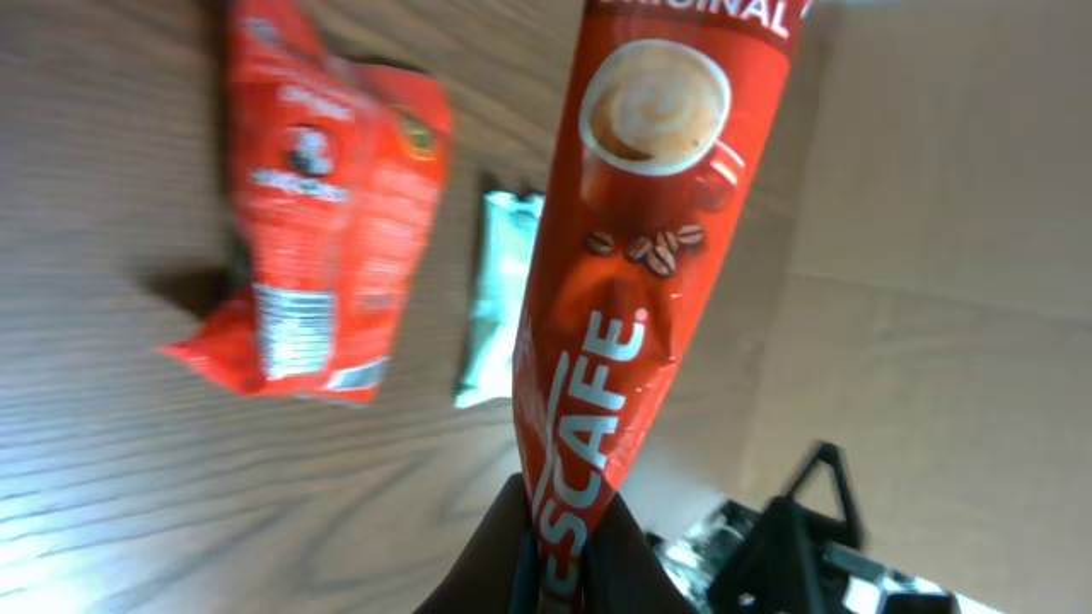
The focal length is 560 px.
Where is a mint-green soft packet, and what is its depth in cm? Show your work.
Pixel: (514, 212)
Endpoints: (484, 402), (515, 194)
Size in the image = sqrt((515 - 484)**2 + (402 - 194)**2) = 210 px
Real size ~ 13.0 cm
Distance = focal length * real size / size in the image = 560 * 13.0 / 210 = 34.7 cm
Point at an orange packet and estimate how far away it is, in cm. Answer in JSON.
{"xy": [679, 65], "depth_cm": 6.4}
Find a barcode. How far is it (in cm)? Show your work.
Pixel: (294, 312)
Endpoints: (294, 290), (294, 374)
Size in the image = 374 - 290 = 84 px
Real size ~ 3.0 cm
Distance = focal length * real size / size in the image = 560 * 3.0 / 84 = 20.0 cm
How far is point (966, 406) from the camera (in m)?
0.744
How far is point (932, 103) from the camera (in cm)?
76.3
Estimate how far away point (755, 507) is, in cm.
90.4
